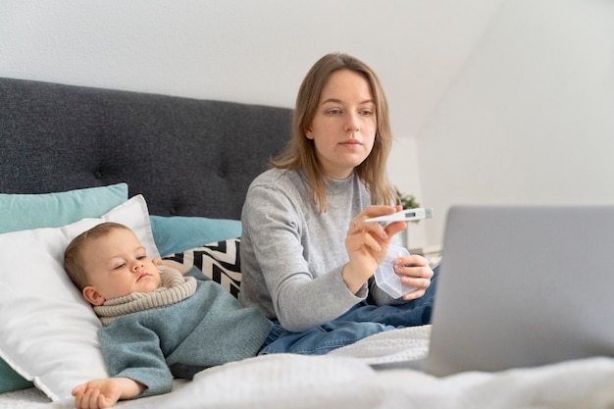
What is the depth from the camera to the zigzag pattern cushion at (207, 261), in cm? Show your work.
Edges: (163, 257), (238, 297)
Actual size parallel to the image plane ≈ 22.5 cm
Apparent size = √((238 - 163)² + (297 - 257)²) = 85 px
Focal length ≈ 660 px
Distance = focal length · actual size / apparent size = 660 · 22.5 / 85 = 174.7 cm
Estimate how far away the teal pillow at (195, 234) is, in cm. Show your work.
Edges: (152, 232), (240, 235)
Actual size parallel to the image plane ≈ 25.1 cm
Apparent size = √((240 - 152)² + (235 - 232)²) = 88 px
Distance = focal length · actual size / apparent size = 660 · 25.1 / 88 = 188.2 cm
